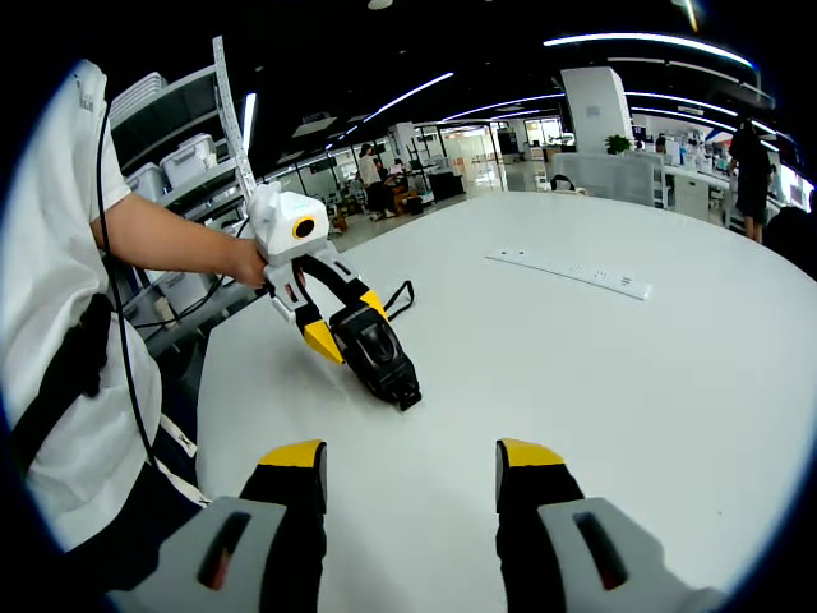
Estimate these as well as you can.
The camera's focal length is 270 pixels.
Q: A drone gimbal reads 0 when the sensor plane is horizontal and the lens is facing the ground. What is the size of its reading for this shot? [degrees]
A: 60
